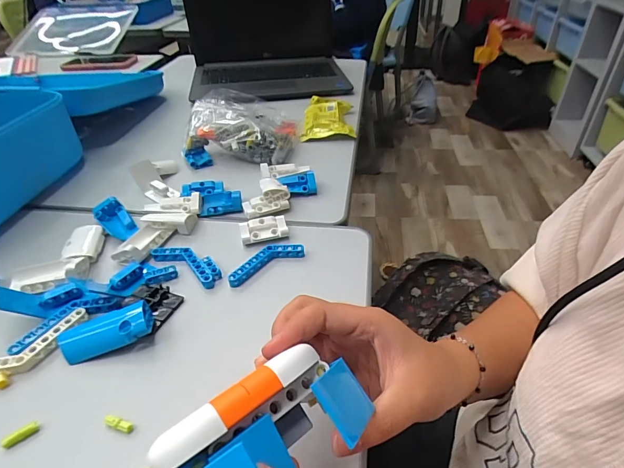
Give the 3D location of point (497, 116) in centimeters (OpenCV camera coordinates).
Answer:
(93.4, -59.0, 184.9)

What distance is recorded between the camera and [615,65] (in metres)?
1.38

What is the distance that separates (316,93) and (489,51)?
5.810 ft

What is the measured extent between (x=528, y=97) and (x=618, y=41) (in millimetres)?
459

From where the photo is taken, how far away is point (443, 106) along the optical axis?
2.02 m

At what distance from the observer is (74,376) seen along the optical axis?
300 millimetres

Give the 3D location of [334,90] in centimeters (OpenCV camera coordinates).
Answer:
(4.6, -28.3, 74.5)

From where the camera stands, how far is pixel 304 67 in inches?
32.79

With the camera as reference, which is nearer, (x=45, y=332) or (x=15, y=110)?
(x=45, y=332)

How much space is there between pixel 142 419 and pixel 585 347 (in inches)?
11.48

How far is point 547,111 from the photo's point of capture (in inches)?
69.13

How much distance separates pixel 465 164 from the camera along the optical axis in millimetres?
1656

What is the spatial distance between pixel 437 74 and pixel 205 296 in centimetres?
250.7

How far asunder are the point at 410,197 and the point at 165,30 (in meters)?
1.02

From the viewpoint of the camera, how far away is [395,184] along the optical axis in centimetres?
157.4

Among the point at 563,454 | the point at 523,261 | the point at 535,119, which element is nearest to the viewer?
the point at 563,454

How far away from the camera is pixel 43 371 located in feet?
0.99

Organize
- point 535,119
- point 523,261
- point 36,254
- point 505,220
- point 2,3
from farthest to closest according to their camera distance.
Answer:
point 535,119
point 2,3
point 505,220
point 36,254
point 523,261

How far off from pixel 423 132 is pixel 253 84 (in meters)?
1.36

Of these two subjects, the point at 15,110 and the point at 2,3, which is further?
the point at 2,3

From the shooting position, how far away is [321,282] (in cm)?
38.1

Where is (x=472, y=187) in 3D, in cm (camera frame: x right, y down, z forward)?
(66.2, -19.2, 151.5)

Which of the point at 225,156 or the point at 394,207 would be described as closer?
the point at 225,156
